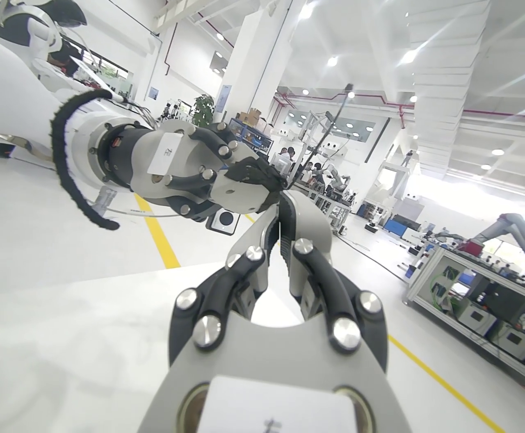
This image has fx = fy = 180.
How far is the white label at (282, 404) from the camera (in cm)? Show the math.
Actual size ≈ 3.5 cm
Endpoints: (204, 404), (352, 404)
Apparent size = 352 − 204 = 148 px
Depth = focal length × actual size ÷ apparent size = 180 × 3.5 ÷ 148 = 4.3 cm
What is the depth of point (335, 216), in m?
4.425
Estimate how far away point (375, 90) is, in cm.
575.5
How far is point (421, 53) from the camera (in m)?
3.898
